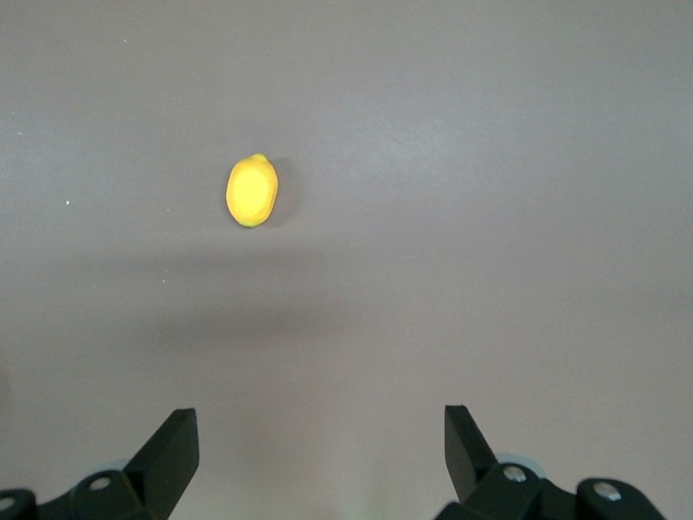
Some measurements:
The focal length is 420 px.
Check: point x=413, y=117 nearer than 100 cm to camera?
yes
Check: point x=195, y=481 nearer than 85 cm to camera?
yes
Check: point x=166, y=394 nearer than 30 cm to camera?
no
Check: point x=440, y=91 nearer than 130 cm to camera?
yes
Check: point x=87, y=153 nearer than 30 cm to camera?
no
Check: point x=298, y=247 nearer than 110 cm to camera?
yes
